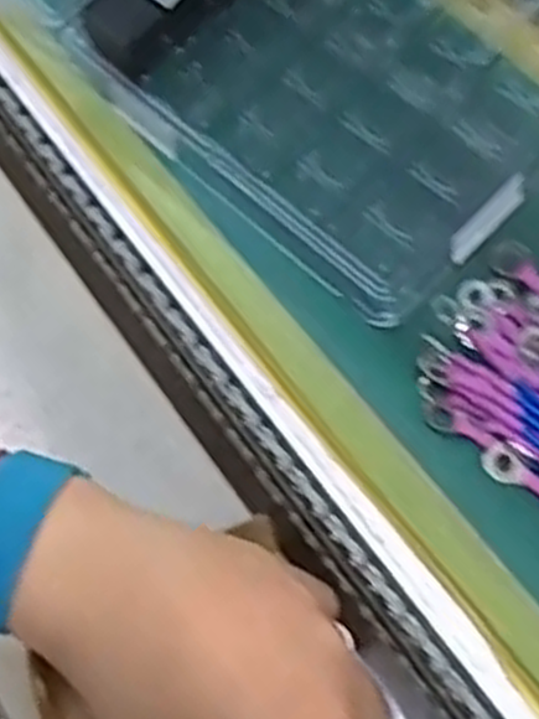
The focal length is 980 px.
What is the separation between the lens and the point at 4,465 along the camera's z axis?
0.899 ft

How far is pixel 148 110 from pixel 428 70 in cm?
11.1

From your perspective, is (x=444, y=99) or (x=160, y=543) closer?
(x=160, y=543)

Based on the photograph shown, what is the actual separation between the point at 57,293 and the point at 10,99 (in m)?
0.11

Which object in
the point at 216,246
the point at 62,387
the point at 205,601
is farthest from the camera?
the point at 62,387

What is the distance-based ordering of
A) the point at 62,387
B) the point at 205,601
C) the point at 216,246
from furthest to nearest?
the point at 62,387 → the point at 216,246 → the point at 205,601

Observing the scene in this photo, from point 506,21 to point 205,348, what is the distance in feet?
0.59

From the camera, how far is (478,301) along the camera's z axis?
1.153ft

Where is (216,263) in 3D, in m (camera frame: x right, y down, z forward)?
(-0.019, -0.035, 0.351)

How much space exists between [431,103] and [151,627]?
22.2 centimetres

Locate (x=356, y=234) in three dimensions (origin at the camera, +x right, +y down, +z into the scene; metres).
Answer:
(0.031, -0.045, 0.352)

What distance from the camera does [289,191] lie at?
355 millimetres

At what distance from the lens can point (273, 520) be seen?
399 millimetres

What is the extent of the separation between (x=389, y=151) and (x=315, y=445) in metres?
0.12

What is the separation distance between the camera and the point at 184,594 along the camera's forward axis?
0.28 meters

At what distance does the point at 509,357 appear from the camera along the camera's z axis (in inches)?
13.19

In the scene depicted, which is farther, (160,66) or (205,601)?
(160,66)

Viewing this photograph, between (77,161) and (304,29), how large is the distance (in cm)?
10.7

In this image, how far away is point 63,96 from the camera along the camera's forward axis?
390mm

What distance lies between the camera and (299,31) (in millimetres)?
391

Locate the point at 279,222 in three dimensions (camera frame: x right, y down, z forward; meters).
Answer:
(0.004, -0.049, 0.351)

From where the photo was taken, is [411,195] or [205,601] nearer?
[205,601]

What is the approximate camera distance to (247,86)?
37.8 cm
